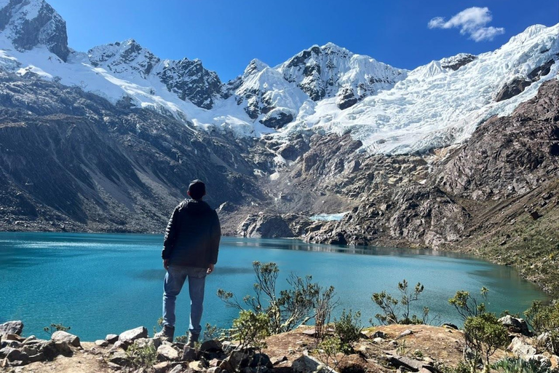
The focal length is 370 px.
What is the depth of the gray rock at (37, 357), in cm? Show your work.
Edge pixels: (28, 359), (44, 357)
True size: about 30.4 cm
Size in the image = sqrt((44 - 28)^2 + (359 - 357)^2) = 16 px
Depth = focal length * true size / size in the image = 370 * 30.4 / 16 = 703.0 cm
